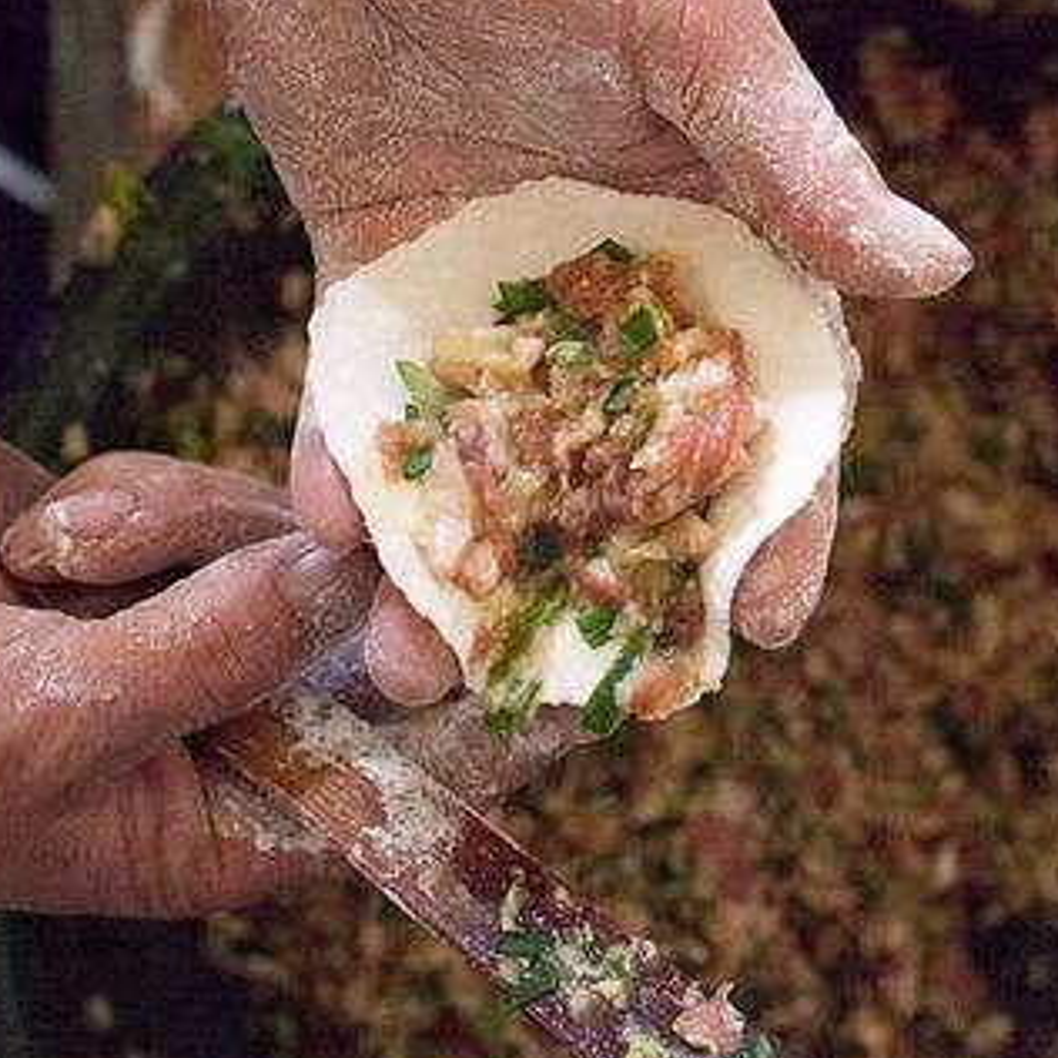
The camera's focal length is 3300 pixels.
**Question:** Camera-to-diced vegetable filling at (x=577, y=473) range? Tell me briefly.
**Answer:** Its depth is about 60.0 cm.

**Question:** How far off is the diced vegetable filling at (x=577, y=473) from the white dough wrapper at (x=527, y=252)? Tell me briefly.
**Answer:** Roughly 5.5 cm.

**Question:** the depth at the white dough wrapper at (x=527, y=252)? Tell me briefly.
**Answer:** About 63.5 cm.

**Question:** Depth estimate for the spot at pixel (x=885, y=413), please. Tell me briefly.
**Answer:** The depth is 80.1 cm.

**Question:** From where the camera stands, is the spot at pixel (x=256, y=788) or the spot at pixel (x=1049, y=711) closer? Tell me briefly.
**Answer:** That's the spot at pixel (x=256, y=788).

